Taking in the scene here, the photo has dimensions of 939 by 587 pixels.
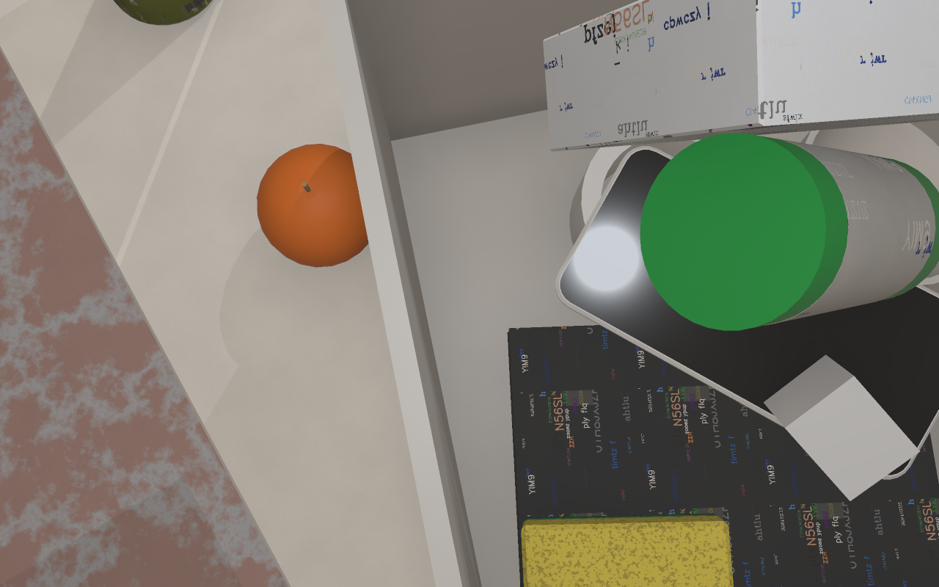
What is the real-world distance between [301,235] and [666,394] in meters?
0.215

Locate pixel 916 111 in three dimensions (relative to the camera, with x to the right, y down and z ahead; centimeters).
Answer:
(10.9, -4.4, 18.4)

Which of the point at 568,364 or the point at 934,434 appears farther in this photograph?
the point at 934,434

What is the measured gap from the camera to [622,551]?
34.2cm

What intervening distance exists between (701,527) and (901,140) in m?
0.202

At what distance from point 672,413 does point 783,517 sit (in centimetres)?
7.8

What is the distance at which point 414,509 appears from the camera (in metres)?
0.437

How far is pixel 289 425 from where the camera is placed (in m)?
0.444

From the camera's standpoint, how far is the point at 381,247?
23.6 centimetres

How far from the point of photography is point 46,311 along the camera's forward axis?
4.504 ft

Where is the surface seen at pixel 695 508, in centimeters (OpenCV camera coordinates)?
(12.0, 11.4, 39.9)

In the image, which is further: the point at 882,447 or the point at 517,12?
the point at 517,12

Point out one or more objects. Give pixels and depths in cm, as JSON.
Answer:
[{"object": "block", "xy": [841, 427], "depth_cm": 27.1}]

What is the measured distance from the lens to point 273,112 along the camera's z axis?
47.3 centimetres

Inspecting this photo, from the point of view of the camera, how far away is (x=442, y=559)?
0.221 meters

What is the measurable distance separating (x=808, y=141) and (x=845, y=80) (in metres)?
0.164

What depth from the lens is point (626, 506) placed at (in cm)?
39.9

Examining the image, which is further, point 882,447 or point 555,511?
point 555,511
